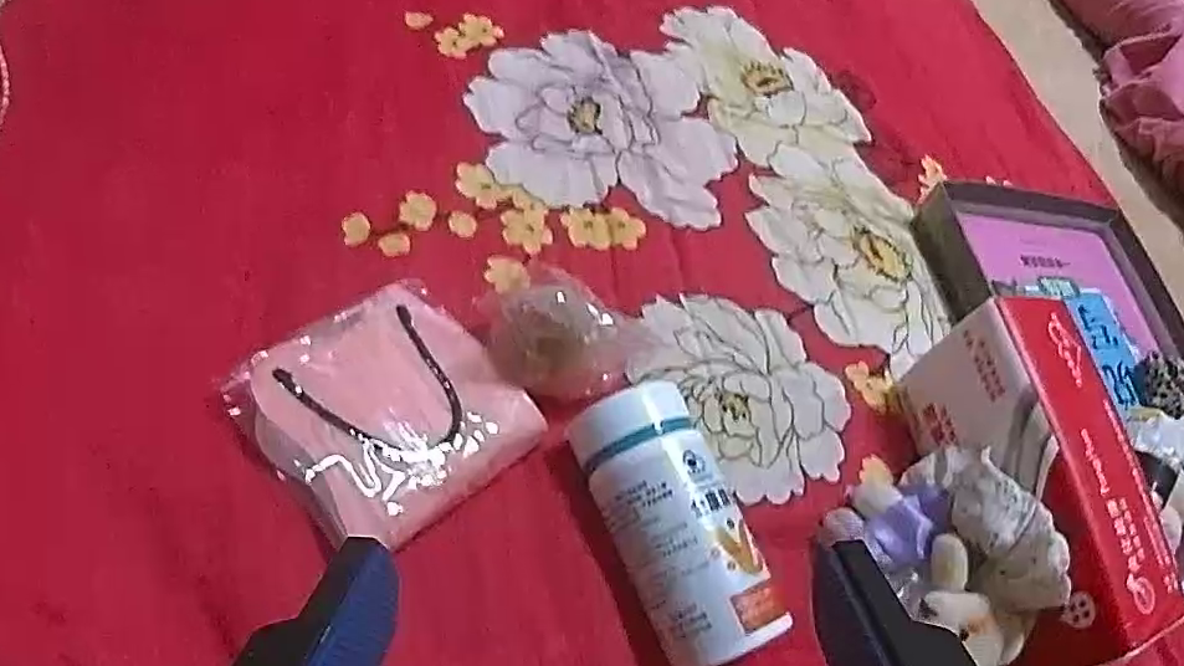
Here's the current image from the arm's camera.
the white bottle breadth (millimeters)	48
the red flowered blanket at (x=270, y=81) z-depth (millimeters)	381
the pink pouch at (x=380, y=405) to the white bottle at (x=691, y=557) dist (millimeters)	128
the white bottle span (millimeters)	108
